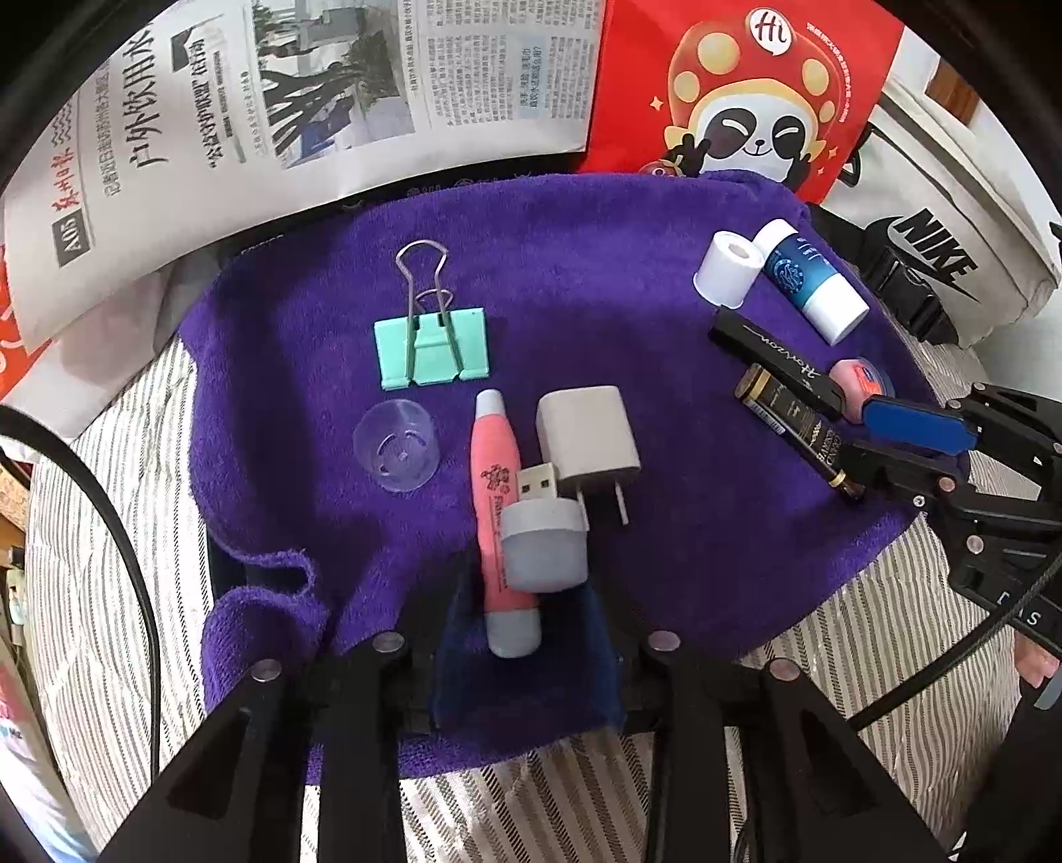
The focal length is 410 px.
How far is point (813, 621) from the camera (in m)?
0.126
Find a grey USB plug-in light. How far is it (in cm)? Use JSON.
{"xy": [543, 542], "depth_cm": 10.2}
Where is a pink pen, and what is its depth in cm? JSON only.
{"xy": [491, 518], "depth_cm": 12.1}
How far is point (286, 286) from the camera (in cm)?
14.8
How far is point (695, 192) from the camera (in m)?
0.182
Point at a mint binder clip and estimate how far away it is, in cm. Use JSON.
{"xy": [431, 348], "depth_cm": 14.3}
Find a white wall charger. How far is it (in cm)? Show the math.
Pixel: (588, 437)
Opposite edges: (554, 467), (635, 446)
Apparent span = sqrt((635 - 554)^2 + (467 - 446)^2) = 84 px
Physical span ≈ 2.5 cm
Depth = focal length * physical span / apparent span = 410 * 2.5 / 84 = 12.2 cm
